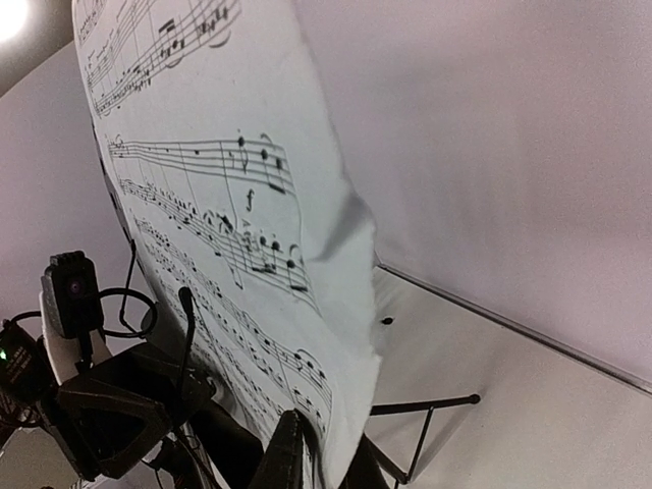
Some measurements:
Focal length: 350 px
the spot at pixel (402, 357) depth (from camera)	29.0 inches.
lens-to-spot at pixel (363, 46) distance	20.4 inches.
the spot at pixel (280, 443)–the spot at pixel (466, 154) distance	20.6 inches.
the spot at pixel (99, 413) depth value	6.3 inches.
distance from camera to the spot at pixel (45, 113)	22.2 inches.
